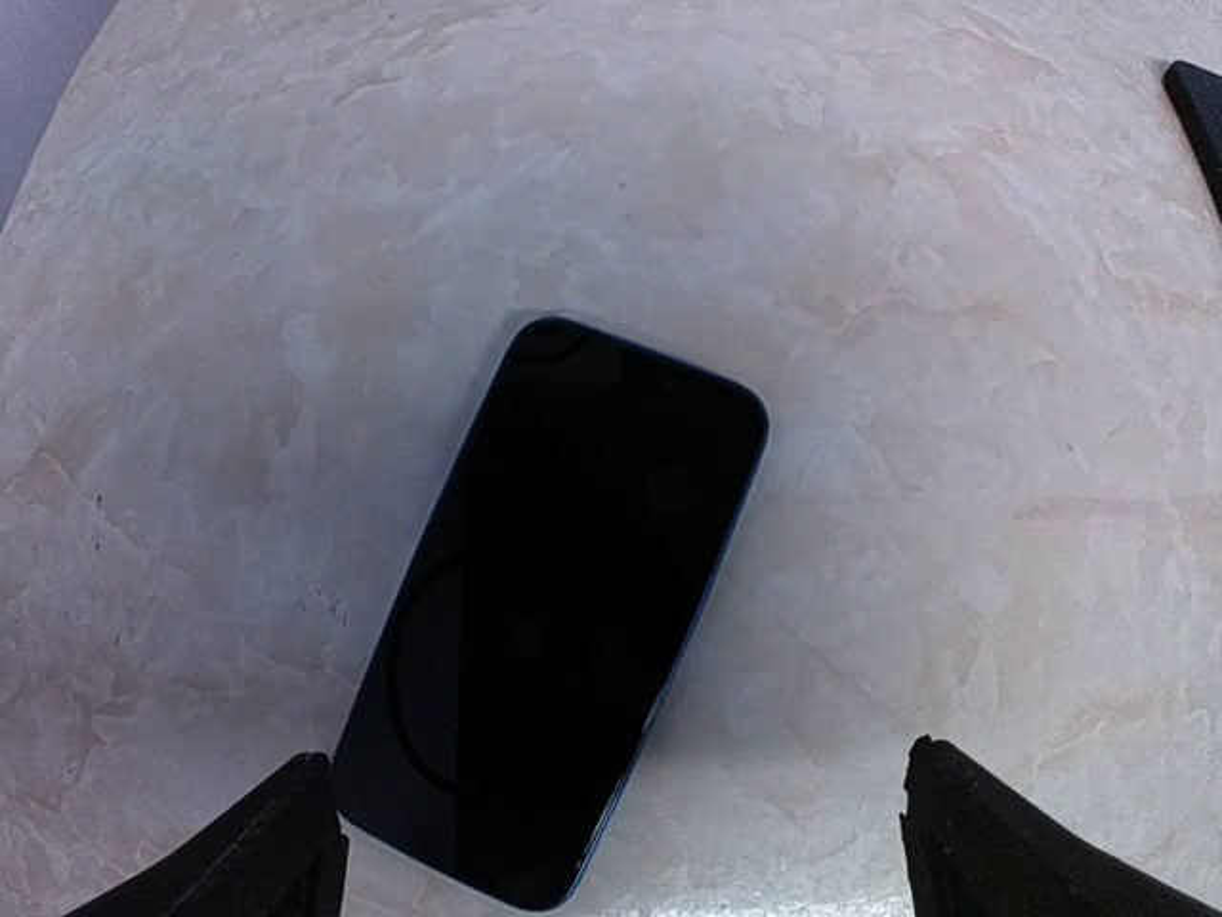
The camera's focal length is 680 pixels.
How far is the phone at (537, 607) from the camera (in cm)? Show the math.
Actual size ≈ 7.0 cm
Edges: (415, 555), (675, 666)
Size in pixels = √((675 − 415)² + (666 − 555)²) = 283 px
Depth = focal length × actual size ÷ size in pixels = 680 × 7.0 ÷ 283 = 16.8 cm
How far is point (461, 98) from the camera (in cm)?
20.7
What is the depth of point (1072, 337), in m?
0.180
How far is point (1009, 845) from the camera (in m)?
0.063
